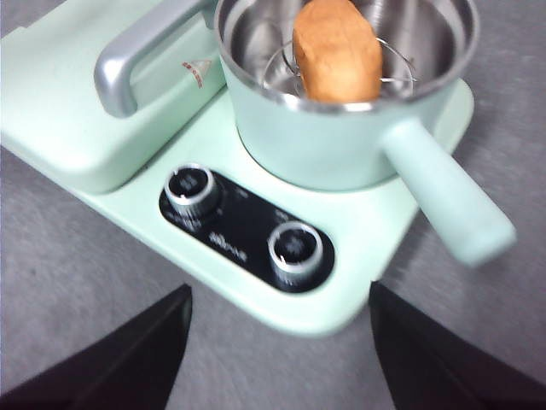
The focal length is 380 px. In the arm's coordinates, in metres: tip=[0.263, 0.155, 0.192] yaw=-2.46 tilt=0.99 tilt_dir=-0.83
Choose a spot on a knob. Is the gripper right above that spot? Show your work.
Knob: at (192, 191)
Going straight down, the gripper lands at: (301, 392)
Offset right in the picture ≈ -0.067 m
Offset up in the picture ≈ 0.107 m
Picture right, in the arm's axes = (cos(yaw), sin(yaw)) = (cos(-2.46), sin(-2.46)) = (-0.777, -0.630)
Picture up, in the arm's axes = (-sin(yaw), cos(yaw)) = (0.630, -0.777)
Move = offset right × picture right + offset up × picture up = -0.067 × (-0.777, -0.630) + 0.107 × (0.630, -0.777) = (0.119, -0.041) m
New position = tip + move = (0.263, 0.155) + (0.119, -0.041) = (0.382, 0.114) m
Distance to move = √(0.119² + (-0.041)²) = 0.126 m
Lined up (within 0.02 m)? 0.126 ≥ 0.02, so no
